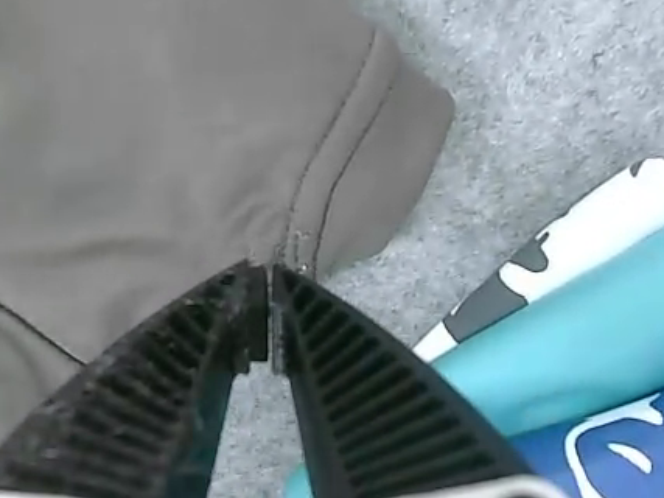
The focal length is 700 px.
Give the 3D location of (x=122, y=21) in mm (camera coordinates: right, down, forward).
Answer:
(-48, -52, 157)

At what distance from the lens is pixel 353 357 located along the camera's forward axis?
10.7 cm

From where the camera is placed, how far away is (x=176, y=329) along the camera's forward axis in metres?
0.112

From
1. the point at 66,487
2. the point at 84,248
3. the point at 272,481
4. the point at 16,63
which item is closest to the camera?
the point at 66,487

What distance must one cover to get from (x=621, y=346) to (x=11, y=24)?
161 millimetres

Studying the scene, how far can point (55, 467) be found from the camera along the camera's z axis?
0.085 meters

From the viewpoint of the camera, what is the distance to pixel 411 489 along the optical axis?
8.5cm

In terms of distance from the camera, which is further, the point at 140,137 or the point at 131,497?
the point at 140,137

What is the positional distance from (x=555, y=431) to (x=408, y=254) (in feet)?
0.183

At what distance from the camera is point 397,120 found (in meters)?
0.169

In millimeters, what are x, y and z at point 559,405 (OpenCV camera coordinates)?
(56, 38, 181)

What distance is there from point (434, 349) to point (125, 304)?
8.4 cm

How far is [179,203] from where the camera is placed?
6.94 inches

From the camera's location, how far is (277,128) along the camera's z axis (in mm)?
167

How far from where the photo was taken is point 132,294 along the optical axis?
188 mm

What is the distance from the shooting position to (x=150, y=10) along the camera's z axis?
15.7cm

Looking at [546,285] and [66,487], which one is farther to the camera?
[546,285]

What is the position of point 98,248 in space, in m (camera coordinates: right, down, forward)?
(-0.061, 0.000, 0.182)

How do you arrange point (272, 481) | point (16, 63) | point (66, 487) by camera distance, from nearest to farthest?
point (66, 487) < point (16, 63) < point (272, 481)

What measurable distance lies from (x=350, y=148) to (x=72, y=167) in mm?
70

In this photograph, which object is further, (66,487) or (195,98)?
(195,98)

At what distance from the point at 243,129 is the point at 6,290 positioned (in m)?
0.078
